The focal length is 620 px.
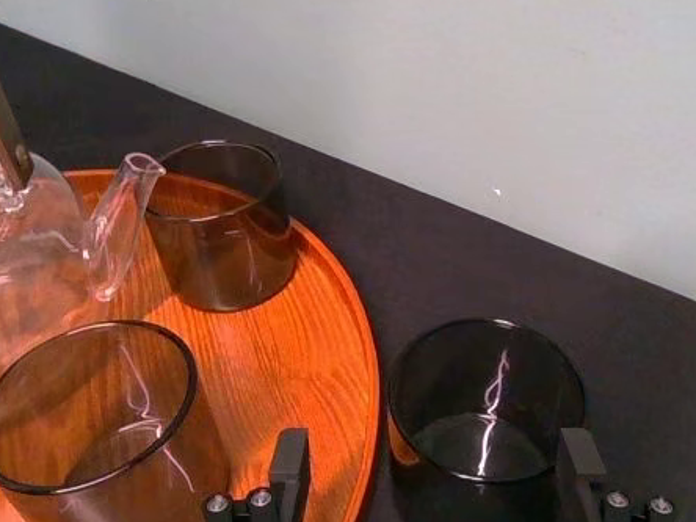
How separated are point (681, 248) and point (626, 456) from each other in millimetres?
123

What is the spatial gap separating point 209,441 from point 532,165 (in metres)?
0.224

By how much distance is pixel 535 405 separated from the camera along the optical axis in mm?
233

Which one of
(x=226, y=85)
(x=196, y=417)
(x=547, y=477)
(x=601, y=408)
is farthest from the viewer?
(x=226, y=85)

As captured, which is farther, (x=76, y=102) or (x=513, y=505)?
(x=76, y=102)

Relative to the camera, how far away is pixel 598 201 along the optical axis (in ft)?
1.052

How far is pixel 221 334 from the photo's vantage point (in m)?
0.302

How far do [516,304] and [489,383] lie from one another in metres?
0.081

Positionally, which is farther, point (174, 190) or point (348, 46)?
point (348, 46)

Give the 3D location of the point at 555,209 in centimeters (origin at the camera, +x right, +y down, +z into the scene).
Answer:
(11.8, -3.0, 34.2)

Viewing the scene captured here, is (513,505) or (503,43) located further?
(503,43)

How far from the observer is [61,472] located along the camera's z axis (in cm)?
24.5

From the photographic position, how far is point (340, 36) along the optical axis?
0.381 m

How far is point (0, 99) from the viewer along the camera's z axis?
0.239 metres

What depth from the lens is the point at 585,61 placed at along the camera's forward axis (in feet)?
0.938

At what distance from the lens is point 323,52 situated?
39.7cm

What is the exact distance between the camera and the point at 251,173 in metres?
0.325

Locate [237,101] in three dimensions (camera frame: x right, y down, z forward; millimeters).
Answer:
(-84, -123, 486)

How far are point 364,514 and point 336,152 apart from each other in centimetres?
27.5

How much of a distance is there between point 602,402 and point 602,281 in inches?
3.25

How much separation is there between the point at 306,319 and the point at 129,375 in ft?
0.295

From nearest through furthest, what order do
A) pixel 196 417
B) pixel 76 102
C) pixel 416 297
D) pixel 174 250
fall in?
pixel 196 417, pixel 174 250, pixel 416 297, pixel 76 102

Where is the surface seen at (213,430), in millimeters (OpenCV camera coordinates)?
(-47, 60, 226)
